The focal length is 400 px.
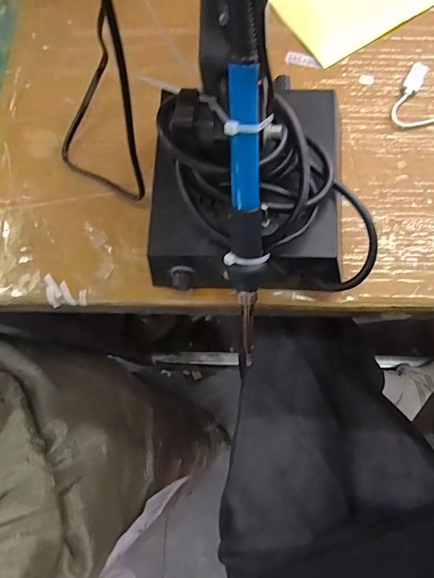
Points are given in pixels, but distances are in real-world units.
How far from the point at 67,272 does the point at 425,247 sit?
0.273 m

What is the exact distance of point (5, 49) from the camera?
0.399m

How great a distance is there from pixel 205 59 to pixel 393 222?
0.183 metres

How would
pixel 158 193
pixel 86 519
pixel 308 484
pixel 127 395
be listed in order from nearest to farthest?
pixel 158 193 < pixel 308 484 < pixel 86 519 < pixel 127 395

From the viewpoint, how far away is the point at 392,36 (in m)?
0.338

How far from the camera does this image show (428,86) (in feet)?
1.047

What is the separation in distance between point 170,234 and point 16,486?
0.377 metres

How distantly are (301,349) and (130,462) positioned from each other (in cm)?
28.6

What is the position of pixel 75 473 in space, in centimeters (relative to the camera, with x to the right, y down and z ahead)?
(-16.2, 22.3, 51.3)

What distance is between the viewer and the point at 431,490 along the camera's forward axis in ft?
1.370

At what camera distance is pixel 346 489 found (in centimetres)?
43.5

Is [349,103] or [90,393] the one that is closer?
[349,103]

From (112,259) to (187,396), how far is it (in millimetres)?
756

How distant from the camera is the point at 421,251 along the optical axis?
0.285m

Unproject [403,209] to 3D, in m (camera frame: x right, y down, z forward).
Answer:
(0.148, -0.061, 0.295)

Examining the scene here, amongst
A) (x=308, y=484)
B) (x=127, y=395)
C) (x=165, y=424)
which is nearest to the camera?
(x=308, y=484)

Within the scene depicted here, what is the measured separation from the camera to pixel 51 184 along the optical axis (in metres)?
0.349

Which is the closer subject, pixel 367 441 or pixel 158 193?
pixel 158 193

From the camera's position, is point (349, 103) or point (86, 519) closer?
point (349, 103)

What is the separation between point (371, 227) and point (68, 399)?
46.6cm

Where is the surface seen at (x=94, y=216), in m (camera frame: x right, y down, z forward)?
(-0.090, -0.055, 0.334)

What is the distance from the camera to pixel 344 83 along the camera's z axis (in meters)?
0.331

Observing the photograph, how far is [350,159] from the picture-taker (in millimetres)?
310
